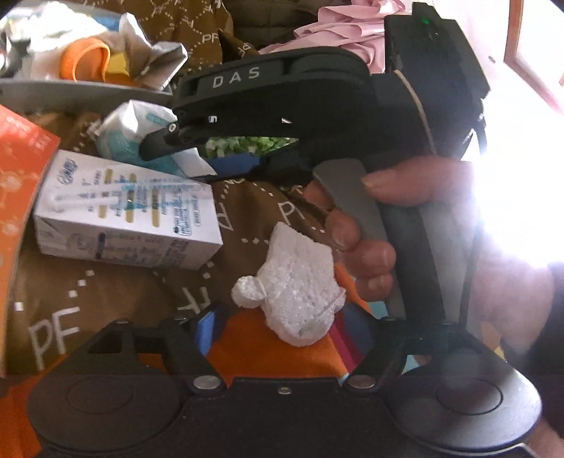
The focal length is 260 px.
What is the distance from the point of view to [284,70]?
0.284 ft

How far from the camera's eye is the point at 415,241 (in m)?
0.110

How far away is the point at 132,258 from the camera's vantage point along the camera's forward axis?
0.136m

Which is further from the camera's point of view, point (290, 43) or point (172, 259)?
point (290, 43)

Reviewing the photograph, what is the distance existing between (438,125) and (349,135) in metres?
0.042

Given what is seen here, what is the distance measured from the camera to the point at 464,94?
0.070 metres

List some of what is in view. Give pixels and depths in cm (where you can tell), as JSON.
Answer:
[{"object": "brown bedspread", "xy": [105, 296], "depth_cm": 11.7}, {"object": "orange-and-white box", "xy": [17, 197]}, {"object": "white carton", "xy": [127, 218], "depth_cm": 12.1}]

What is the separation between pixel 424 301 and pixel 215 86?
132mm

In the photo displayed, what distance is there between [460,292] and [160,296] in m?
0.161

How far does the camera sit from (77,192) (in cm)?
10.5

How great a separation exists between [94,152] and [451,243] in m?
0.236

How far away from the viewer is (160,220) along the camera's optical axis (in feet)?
0.448

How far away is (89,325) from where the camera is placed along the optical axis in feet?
0.324

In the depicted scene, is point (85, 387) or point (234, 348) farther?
point (234, 348)

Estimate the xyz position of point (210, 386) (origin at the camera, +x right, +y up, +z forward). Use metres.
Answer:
(-0.019, -0.036, 0.057)

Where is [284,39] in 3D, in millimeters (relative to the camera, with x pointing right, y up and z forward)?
(-2, 542, 548)

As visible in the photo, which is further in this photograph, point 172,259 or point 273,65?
point 172,259

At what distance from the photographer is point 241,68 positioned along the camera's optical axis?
0.089m
